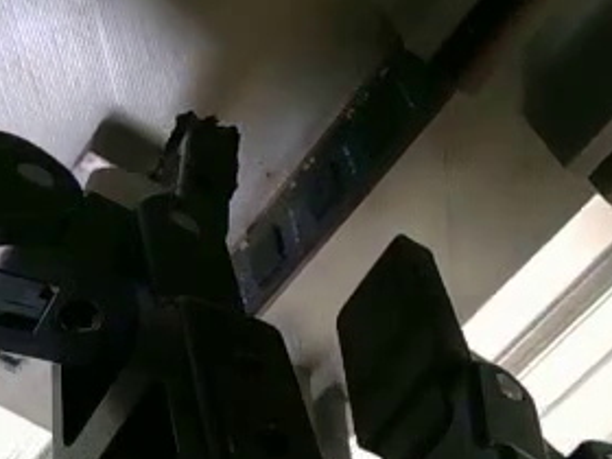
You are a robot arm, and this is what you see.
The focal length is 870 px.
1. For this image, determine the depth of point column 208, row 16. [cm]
15.5 cm.
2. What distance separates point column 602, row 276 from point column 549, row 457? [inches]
3.7 in.
